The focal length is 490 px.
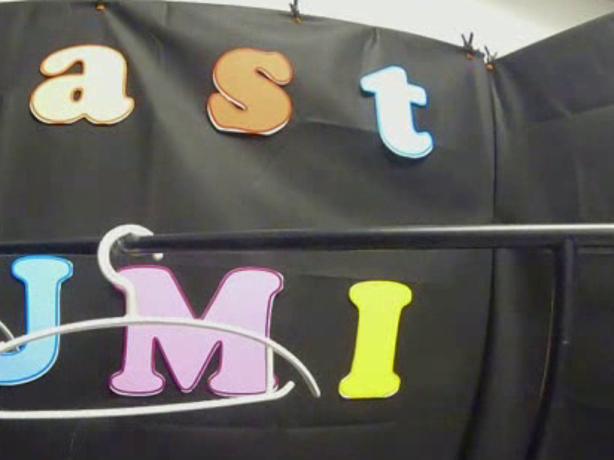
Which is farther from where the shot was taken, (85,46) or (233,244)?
(85,46)

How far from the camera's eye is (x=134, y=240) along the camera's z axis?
40.2 centimetres

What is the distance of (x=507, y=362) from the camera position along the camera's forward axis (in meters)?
1.116

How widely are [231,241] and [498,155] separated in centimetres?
113.1

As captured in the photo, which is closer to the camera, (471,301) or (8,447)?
(8,447)

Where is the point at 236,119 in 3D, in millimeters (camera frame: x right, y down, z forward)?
(-148, -280, 1035)

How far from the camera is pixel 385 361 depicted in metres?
1.048

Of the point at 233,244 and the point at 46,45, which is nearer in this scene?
the point at 233,244

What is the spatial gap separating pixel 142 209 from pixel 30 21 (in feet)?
2.037

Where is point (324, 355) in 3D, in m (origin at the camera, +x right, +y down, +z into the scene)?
(0.046, 0.301, 1.002)

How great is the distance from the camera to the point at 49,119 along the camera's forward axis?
2.938 feet

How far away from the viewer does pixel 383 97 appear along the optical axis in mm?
1178

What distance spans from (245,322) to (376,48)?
0.881 m

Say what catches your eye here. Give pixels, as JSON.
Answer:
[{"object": "bare hangers", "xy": [124, 363]}]

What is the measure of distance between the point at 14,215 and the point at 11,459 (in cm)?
59.6

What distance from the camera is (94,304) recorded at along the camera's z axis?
877 mm

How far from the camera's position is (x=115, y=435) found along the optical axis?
0.819 metres

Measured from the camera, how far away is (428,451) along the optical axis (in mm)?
1052
